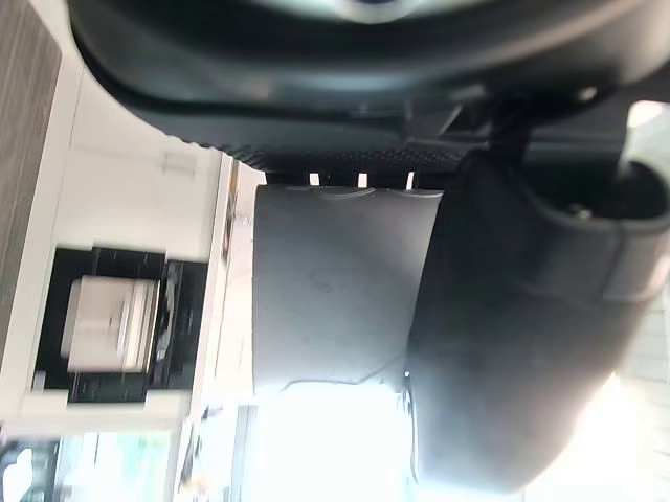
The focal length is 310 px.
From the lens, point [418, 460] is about 71 mm away.
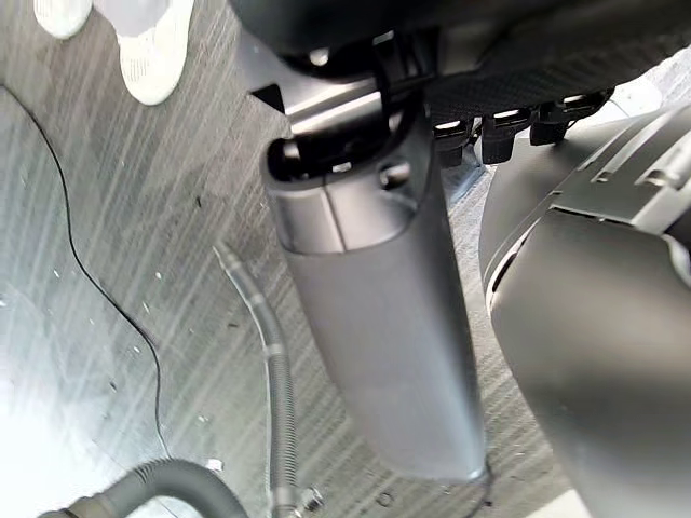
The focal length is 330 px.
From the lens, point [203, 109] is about 701 mm away.
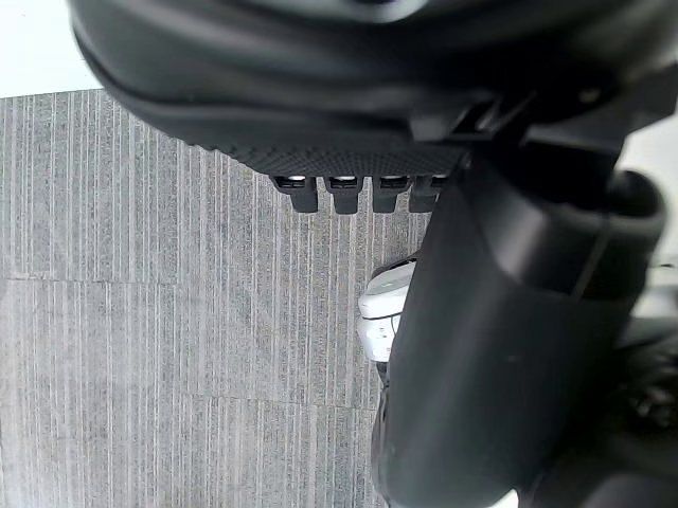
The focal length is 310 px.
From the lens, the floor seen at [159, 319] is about 670 mm away.
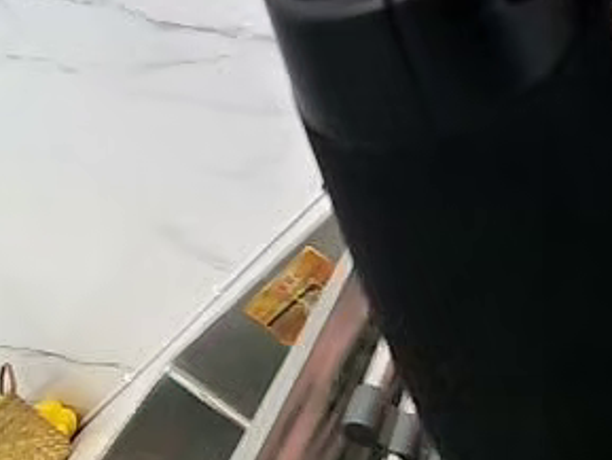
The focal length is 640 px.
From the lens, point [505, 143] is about 49 mm away.
